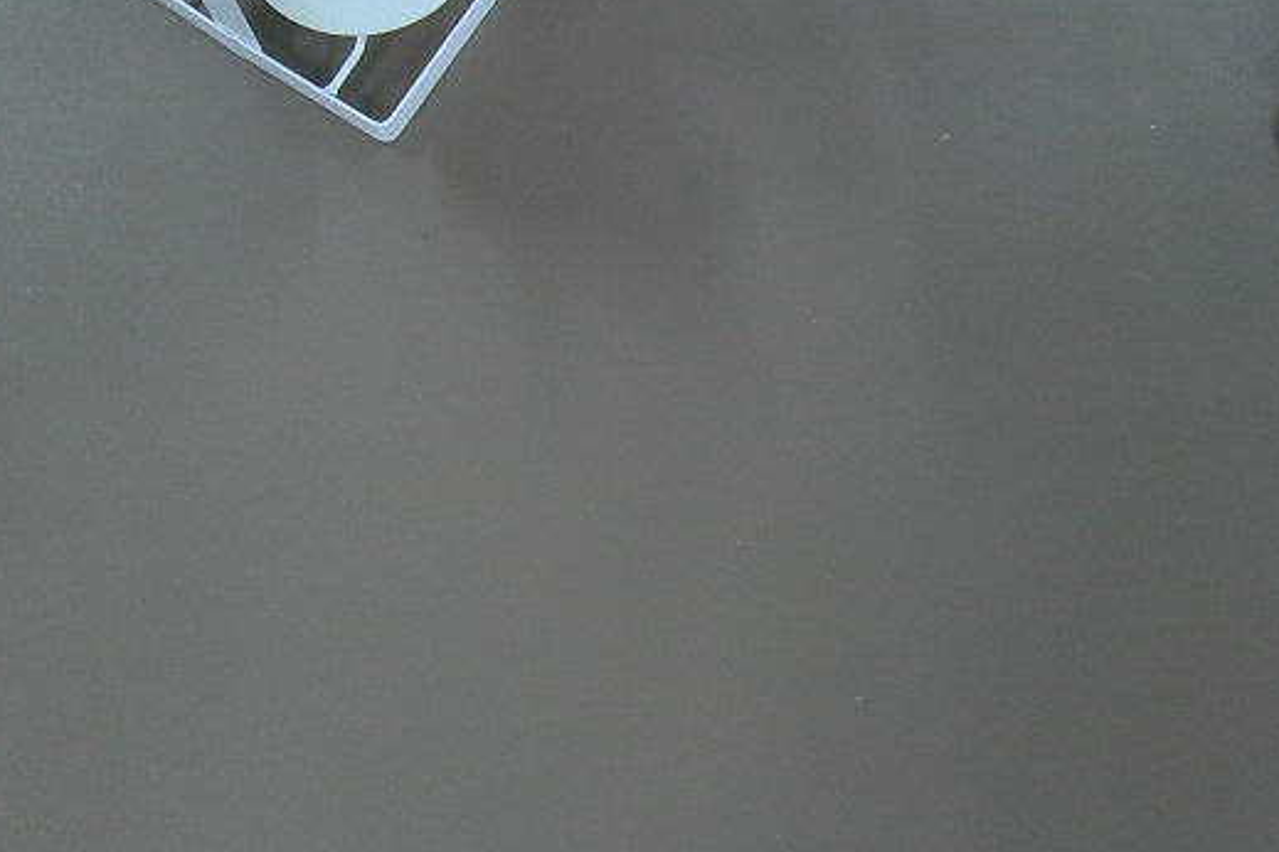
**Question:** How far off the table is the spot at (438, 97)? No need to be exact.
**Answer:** Around 0 cm

